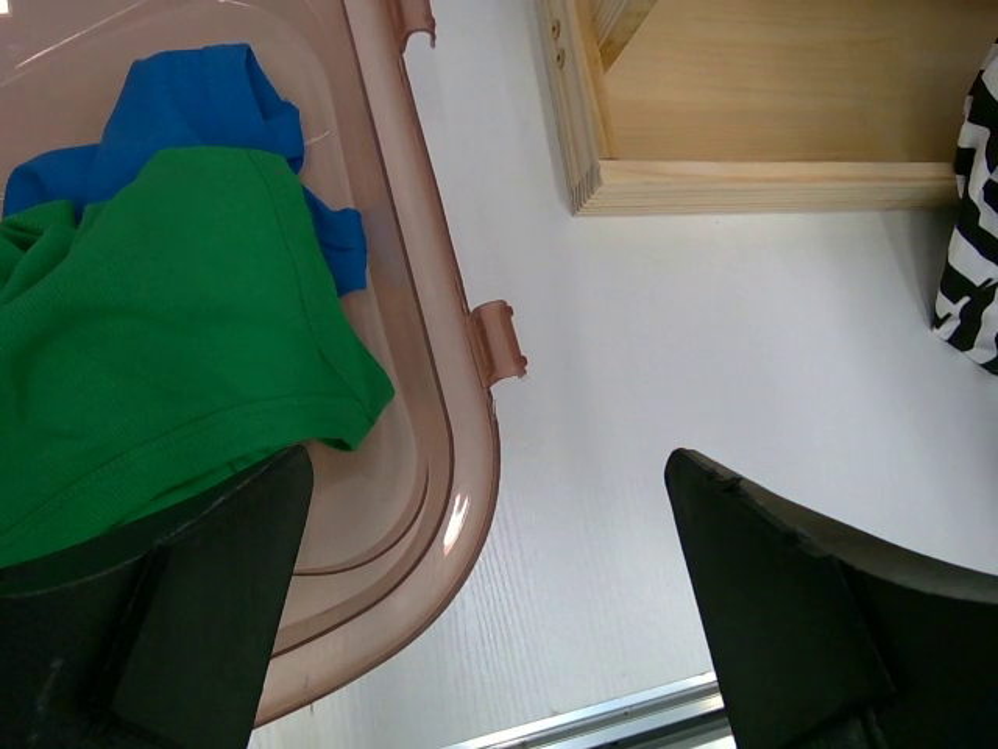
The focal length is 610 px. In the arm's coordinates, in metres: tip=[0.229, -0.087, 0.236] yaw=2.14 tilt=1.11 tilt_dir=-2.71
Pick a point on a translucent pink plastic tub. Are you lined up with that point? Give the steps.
Translucent pink plastic tub: at (414, 188)
Going straight down, the gripper lands at: (403, 491)
Gap right in the image ≈ -0.009 m
Gap up in the image ≈ 0.144 m
Image right, in the arm's axes = (cos(yaw), sin(yaw)) = (cos(2.14), sin(2.14)) = (-0.539, 0.842)
Image up, in the arm's axes = (-sin(yaw), cos(yaw)) = (-0.842, -0.539)
Move = gap right · image right + gap up · image up = -0.009 · (-0.539, 0.842) + 0.144 · (-0.842, -0.539) = (-0.116, -0.085) m
New position = tip + move = (0.229, -0.087) + (-0.116, -0.085) = (0.113, -0.172) m
Length of the move = √((-0.116)² + (-0.085)²) = 0.144 m
Lined up (within 0.02 m)? 0.144 ≥ 0.02, so no
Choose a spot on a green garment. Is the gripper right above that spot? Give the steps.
Green garment: at (158, 328)
Going straight down, the gripper lands at: (403, 491)
Gap right in the image ≈ -0.117 m
Gap up in the image ≈ 0.065 m
Image right, in the arm's axes = (cos(yaw), sin(yaw)) = (cos(2.14), sin(2.14)) = (-0.539, 0.842)
Image up, in the arm's axes = (-sin(yaw), cos(yaw)) = (-0.842, -0.539)
Move = gap right · image right + gap up · image up = -0.117 · (-0.539, 0.842) + 0.065 · (-0.842, -0.539) = (0.008, -0.134) m
New position = tip + move = (0.229, -0.087) + (0.008, -0.134) = (0.237, -0.221) m
Length of the move = √(0.008² + (-0.134)²) = 0.134 m
Lined up (within 0.02 m)? 0.134 ≥ 0.02, so no
